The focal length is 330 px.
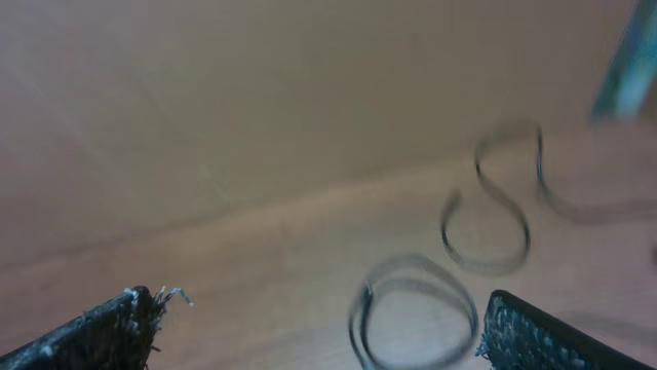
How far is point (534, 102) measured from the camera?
0.533m

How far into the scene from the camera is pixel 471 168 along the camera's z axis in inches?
22.82

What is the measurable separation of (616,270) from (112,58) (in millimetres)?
701

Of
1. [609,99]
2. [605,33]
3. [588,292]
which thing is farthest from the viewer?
[609,99]

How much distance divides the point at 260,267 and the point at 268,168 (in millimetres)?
172

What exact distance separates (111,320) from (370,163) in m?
0.547

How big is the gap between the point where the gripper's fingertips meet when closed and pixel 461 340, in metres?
0.388

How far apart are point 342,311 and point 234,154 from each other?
1.000 feet

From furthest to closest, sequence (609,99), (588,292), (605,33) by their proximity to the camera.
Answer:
(609,99), (605,33), (588,292)

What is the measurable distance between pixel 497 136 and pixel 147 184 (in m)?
0.625

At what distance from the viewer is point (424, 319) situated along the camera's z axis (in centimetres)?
43.4

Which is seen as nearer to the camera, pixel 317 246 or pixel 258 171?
pixel 317 246

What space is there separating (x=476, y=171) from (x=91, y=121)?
24.45 inches

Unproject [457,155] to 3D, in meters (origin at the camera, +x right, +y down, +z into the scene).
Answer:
(0.238, -0.050, 0.601)

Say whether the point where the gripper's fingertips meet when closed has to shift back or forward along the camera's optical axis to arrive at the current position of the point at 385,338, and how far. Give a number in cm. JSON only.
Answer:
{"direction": "forward", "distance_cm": 33.6}

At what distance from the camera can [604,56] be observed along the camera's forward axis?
0.484 meters

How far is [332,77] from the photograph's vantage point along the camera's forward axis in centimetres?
47.8

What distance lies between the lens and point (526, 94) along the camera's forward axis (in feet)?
1.708

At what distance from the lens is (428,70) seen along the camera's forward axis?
1.574 feet

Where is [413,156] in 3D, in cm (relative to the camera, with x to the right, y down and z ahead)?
(15.7, -4.8, 59.6)

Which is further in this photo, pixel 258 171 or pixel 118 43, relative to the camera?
pixel 258 171

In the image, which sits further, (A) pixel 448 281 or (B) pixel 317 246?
(B) pixel 317 246

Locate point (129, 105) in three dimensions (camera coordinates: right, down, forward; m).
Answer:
(-0.286, -0.114, 0.483)

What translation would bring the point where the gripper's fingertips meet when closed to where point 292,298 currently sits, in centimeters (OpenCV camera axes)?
(-5.0, 13.9, 40.9)

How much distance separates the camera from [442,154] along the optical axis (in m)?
0.597

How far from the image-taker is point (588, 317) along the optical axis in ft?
1.276

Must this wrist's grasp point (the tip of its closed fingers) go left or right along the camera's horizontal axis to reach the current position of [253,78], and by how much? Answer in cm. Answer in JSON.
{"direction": "left", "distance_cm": 10.2}
